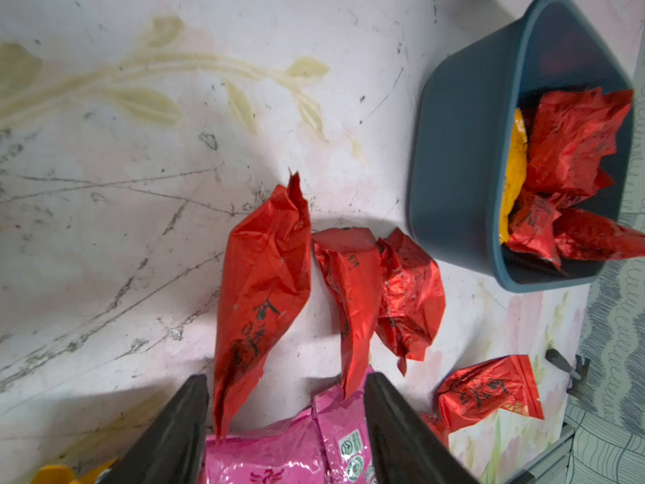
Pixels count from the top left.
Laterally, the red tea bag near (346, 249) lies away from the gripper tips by 3.4 centimeters to the right.
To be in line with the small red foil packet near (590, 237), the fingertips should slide 27.0 centimeters to the right.
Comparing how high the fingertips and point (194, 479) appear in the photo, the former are higher.
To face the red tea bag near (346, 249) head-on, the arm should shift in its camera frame up.
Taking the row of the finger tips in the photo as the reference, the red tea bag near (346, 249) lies above it.
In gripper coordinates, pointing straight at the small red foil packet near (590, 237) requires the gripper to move down.
